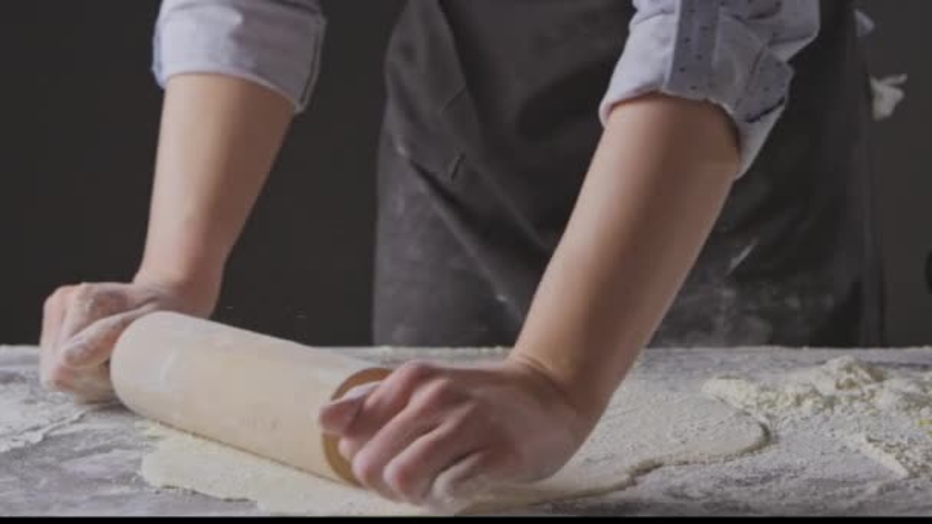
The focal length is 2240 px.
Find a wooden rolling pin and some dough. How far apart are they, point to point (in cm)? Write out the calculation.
Wooden rolling pin: pixel (236, 386), depth ≈ 135.1 cm
Dough: pixel (587, 472), depth ≈ 131.8 cm
Gap across the image ≈ 21.6 cm
Depth gap = 135.1 - 131.8 = 3.3 cm
Total distance = √(gap across the image² + depth gap²) = √(21.6² + 3.3²) = 21.9 cm
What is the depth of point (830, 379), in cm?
153.2
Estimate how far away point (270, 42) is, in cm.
167.1
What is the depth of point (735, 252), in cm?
178.3
